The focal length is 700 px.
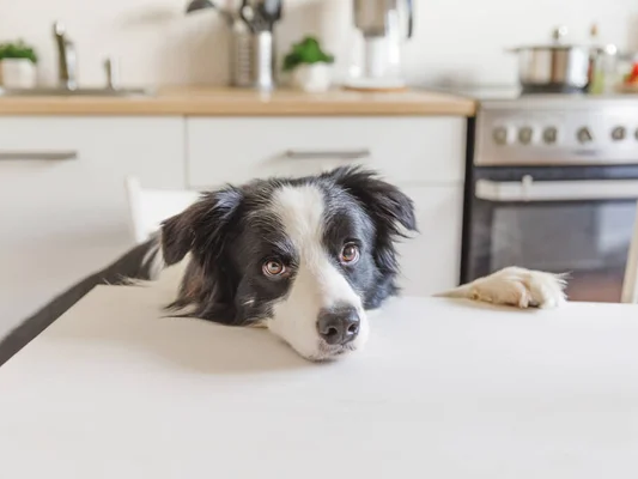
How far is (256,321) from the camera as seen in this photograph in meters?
1.08

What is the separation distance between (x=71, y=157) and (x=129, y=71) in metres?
0.86

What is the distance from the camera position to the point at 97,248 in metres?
2.33

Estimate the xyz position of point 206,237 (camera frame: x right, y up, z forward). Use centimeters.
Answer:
(-18, 0, 114)

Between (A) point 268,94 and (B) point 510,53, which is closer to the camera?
(A) point 268,94

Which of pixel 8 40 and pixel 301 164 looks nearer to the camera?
pixel 301 164

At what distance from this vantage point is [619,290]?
2482 millimetres

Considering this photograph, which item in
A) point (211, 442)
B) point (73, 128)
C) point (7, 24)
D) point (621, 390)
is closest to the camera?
point (211, 442)

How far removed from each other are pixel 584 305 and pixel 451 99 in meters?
1.33

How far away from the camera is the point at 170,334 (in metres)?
0.99

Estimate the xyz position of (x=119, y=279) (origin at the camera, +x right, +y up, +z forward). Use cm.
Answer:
(-43, -9, 149)

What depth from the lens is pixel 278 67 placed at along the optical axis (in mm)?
3024

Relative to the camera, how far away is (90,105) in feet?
7.12

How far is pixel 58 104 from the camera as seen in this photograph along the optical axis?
2.17 metres

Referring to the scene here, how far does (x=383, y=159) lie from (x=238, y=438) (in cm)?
174

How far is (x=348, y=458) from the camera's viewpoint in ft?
2.13

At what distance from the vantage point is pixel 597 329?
3.28ft

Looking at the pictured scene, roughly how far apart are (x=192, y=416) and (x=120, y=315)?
387mm

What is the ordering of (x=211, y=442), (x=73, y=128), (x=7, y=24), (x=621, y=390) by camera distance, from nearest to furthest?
(x=211, y=442)
(x=621, y=390)
(x=73, y=128)
(x=7, y=24)

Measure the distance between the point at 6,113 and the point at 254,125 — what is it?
2.52ft

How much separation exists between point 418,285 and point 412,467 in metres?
1.81

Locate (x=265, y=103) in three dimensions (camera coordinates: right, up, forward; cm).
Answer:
(-17, 43, 222)
